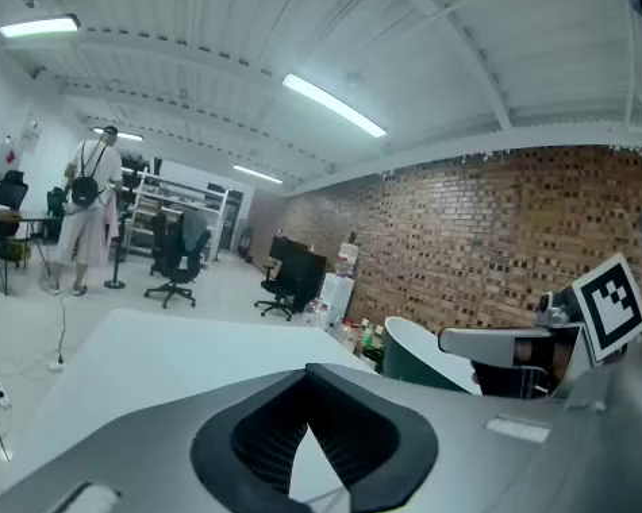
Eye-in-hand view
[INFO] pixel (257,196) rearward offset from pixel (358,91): 11.7 feet
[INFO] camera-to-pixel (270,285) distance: 9.1 feet
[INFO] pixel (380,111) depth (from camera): 6.7 feet
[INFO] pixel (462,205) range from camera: 5.7 feet
